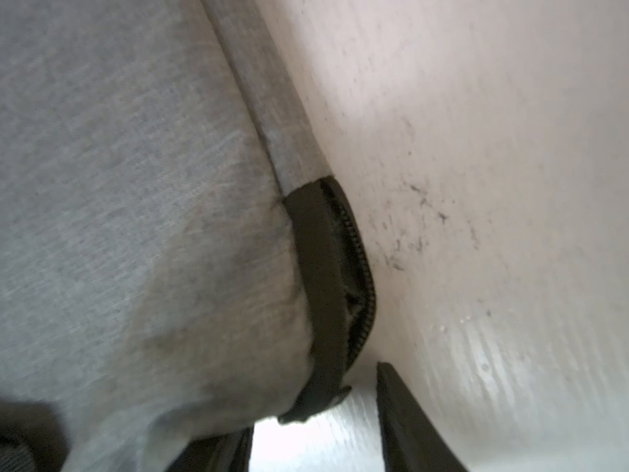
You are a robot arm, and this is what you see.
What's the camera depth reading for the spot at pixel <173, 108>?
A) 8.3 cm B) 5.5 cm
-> A)
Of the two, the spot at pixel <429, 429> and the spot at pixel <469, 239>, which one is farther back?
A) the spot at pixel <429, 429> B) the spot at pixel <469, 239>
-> B)
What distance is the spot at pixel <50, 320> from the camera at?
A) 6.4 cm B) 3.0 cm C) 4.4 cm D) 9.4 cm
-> D)
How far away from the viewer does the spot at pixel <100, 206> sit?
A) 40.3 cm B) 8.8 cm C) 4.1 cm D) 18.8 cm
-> B)
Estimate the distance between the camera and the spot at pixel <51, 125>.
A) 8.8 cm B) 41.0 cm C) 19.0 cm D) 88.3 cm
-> A)
